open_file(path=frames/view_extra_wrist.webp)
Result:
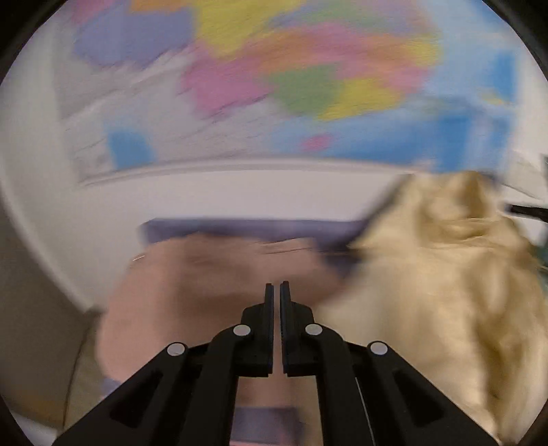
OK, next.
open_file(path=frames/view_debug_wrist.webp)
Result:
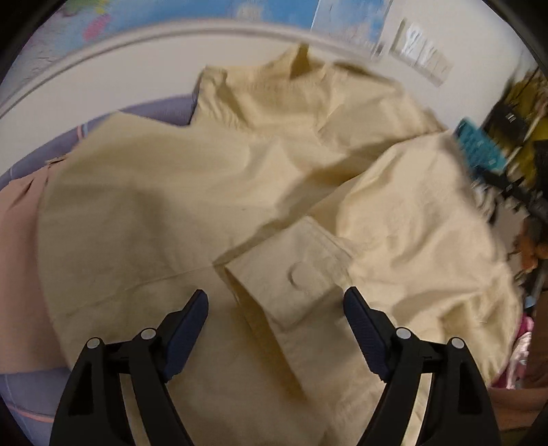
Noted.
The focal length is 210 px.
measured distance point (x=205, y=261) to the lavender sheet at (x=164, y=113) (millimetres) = 227
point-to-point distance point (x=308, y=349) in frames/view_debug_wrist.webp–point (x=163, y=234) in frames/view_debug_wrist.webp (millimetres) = 121
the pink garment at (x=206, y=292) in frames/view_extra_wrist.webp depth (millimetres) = 245
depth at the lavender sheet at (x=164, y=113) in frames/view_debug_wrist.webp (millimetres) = 223
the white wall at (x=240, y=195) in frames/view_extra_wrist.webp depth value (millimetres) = 308
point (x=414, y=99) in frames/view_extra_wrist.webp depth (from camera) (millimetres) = 175
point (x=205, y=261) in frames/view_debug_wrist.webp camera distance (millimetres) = 134
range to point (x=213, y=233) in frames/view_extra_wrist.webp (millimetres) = 344
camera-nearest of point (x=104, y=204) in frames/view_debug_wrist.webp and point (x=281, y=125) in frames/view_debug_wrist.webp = point (x=104, y=204) in frames/view_debug_wrist.webp
